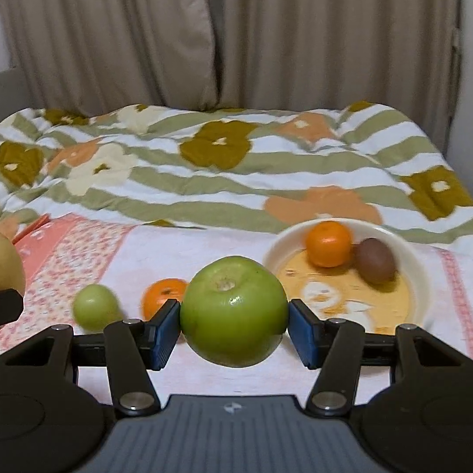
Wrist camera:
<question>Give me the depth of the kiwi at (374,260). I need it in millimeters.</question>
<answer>345 millimeters</answer>
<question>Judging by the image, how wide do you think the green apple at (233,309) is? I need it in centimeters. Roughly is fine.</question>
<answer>4 centimeters</answer>
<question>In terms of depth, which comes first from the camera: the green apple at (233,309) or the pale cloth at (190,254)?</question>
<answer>the green apple</answer>
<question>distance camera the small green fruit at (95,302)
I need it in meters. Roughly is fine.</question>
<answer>0.31 meters</answer>
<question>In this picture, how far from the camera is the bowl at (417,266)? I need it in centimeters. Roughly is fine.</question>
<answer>34 centimeters</answer>
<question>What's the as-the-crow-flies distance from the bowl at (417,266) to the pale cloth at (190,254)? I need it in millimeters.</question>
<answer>286 millimeters</answer>
